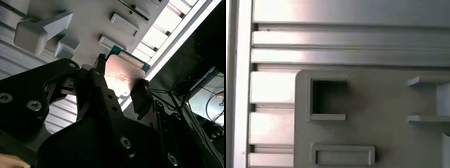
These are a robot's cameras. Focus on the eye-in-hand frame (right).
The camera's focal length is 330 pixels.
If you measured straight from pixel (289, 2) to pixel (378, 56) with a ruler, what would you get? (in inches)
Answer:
4.0 in
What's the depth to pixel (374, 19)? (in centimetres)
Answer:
32.9 cm
